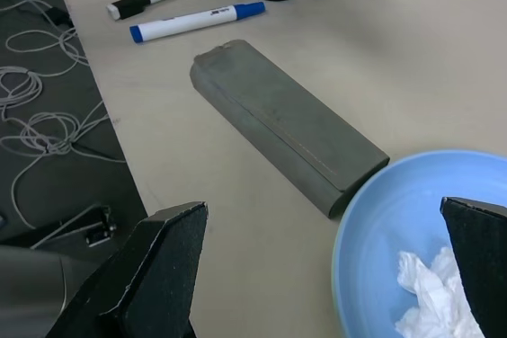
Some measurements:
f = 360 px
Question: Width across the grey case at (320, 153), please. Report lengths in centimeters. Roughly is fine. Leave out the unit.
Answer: 5

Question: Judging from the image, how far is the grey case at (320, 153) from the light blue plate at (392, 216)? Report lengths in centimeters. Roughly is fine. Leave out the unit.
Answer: 6

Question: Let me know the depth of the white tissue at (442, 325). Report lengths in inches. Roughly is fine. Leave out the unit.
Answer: 7

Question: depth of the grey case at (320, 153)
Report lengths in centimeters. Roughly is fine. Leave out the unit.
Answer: 22

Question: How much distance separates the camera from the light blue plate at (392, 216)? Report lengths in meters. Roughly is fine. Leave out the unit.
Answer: 0.21

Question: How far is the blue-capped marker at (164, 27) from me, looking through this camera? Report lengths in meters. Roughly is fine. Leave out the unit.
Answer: 0.30

